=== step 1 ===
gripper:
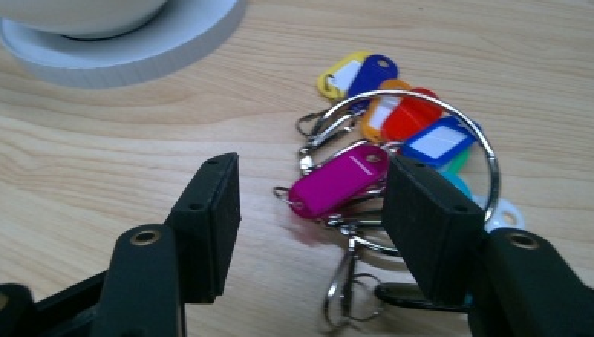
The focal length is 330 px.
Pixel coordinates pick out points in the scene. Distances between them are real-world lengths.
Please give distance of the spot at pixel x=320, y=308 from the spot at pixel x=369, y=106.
About 10.3 centimetres.
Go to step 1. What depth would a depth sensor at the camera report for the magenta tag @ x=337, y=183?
About 14.2 centimetres.
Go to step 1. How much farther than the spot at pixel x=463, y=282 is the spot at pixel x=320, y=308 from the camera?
About 5.1 centimetres.
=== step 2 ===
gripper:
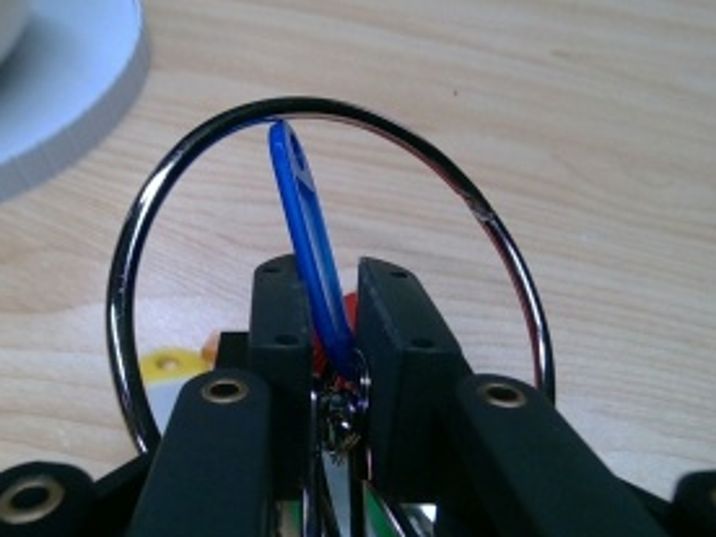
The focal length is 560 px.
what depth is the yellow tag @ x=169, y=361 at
About 15.5 centimetres.
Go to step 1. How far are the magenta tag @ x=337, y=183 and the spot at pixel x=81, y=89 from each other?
About 16.4 centimetres.
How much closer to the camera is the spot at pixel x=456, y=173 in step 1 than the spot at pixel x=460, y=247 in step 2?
2.8 centimetres.
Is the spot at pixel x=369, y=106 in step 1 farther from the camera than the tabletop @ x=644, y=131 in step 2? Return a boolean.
False
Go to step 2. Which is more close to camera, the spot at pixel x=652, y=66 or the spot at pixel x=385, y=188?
The spot at pixel x=385, y=188.
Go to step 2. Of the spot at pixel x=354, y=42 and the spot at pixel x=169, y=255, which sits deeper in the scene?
The spot at pixel x=354, y=42.
